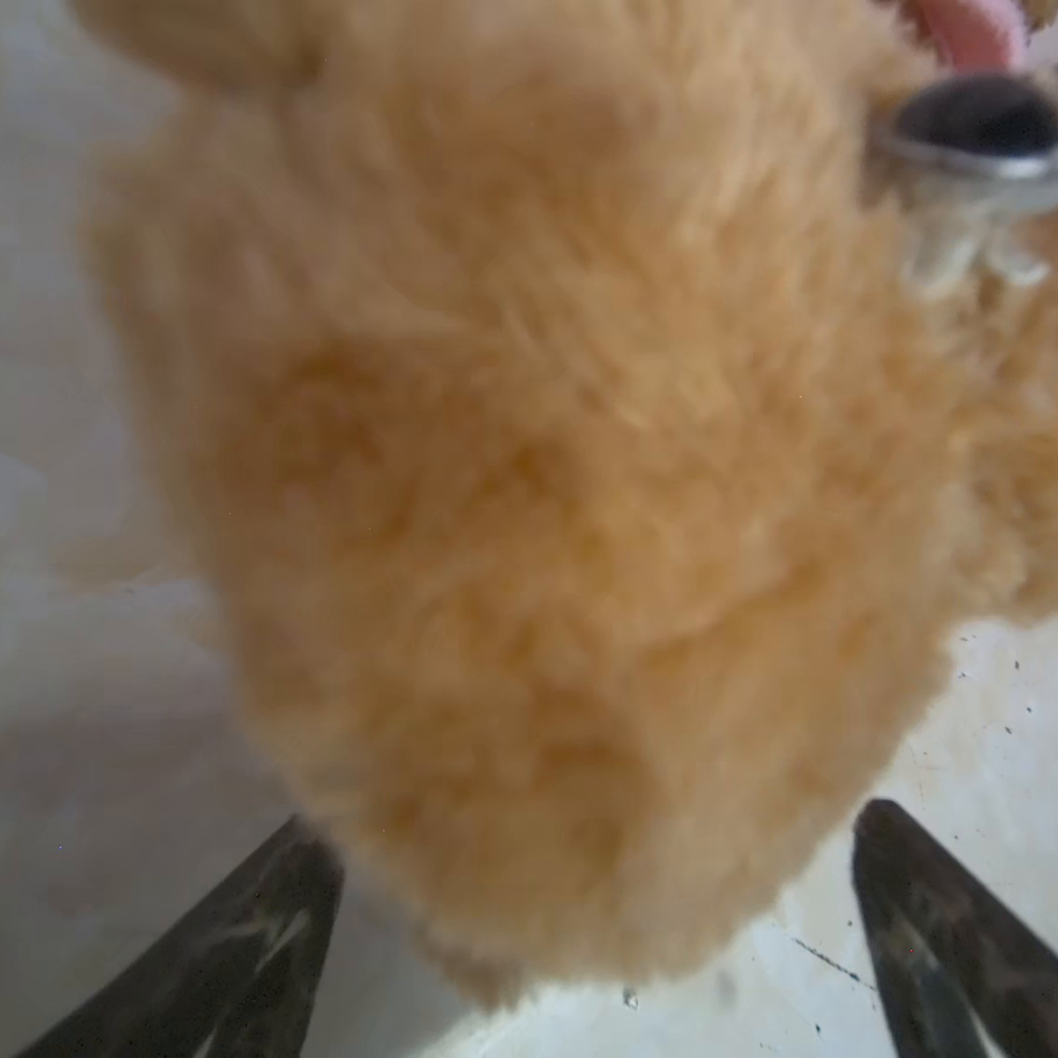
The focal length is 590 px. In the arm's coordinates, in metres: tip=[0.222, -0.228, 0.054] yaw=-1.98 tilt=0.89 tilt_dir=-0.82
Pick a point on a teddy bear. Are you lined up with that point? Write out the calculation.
Teddy bear: at (610, 475)
Where the gripper would land if lowered straight down: (497, 808)
Error right in the image ≈ -0.025 m (as if seen from straight overhead; perspective puts the point's pixel right of the landing spot)
Error up in the image ≈ 0.035 m
Image right, in the arm's axes = (cos(yaw), sin(yaw)) = (cos(-1.98), sin(-1.98)) = (-0.398, -0.917)
Image up, in the arm's axes = (-sin(yaw), cos(yaw)) = (0.917, -0.398)
Move = error right × image right + error up × image up = -0.025 × (-0.398, -0.917) + 0.035 × (0.917, -0.398) = (0.042, 0.009) m
Target = tip + move = (0.222, -0.228) + (0.042, 0.009) = (0.264, -0.219) m
Distance to move = √(0.042² + 0.009²) = 0.043 m
Lined up (within 0.02 m)? 0.043 ≥ 0.02, so no
